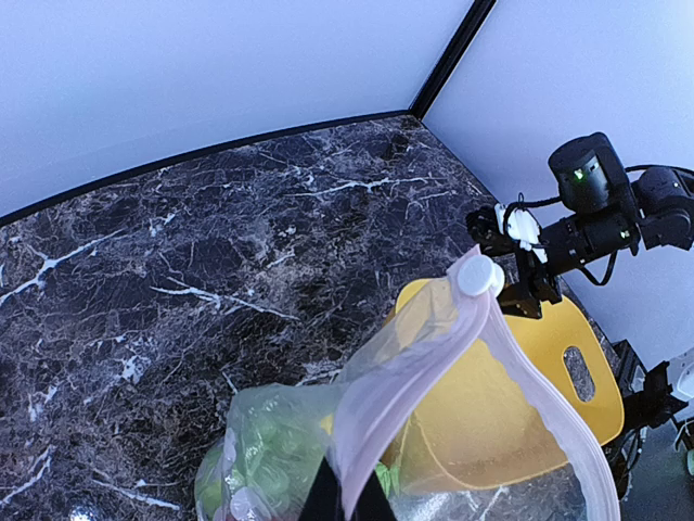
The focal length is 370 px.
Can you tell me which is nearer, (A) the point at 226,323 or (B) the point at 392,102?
(A) the point at 226,323

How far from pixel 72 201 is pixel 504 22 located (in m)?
0.831

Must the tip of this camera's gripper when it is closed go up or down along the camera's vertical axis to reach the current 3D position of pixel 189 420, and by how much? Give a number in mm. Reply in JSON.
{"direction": "down", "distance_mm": 97}

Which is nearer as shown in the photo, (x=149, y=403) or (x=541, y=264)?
(x=149, y=403)

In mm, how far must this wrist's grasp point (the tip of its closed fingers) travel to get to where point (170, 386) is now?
295

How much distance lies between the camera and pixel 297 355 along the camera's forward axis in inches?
15.45

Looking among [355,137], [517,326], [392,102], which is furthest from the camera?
[392,102]

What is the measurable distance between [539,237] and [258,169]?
38.7cm

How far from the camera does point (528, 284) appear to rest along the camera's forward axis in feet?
1.168

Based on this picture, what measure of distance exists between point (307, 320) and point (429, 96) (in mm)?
638

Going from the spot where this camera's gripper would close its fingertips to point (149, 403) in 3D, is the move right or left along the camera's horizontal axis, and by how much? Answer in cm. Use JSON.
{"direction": "left", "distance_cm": 18.4}

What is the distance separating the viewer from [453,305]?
12.7 cm

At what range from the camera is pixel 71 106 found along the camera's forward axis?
1.073 feet

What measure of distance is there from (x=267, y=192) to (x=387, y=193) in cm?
20.0

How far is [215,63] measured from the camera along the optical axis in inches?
16.64

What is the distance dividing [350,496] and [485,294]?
8.4 cm

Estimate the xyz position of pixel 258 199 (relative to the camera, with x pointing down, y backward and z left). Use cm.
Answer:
(-8.6, -49.3, 10.8)

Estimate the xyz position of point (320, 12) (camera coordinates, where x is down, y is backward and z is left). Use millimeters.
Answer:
(-357, -451, 25)

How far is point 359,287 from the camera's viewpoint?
1.550 ft

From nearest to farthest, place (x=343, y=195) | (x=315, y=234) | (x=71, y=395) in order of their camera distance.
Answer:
(x=71, y=395) → (x=315, y=234) → (x=343, y=195)

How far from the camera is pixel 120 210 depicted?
0.408 metres

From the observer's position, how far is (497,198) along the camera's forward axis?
78.4cm

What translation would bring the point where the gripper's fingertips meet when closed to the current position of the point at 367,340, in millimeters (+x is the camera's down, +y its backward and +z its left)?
(38, -341, -32)

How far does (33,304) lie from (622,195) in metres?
0.616

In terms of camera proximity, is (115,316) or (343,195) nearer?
(115,316)

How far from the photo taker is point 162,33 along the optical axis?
1.105 ft

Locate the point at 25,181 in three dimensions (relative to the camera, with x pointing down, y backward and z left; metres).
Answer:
(-0.101, -0.346, 0.394)
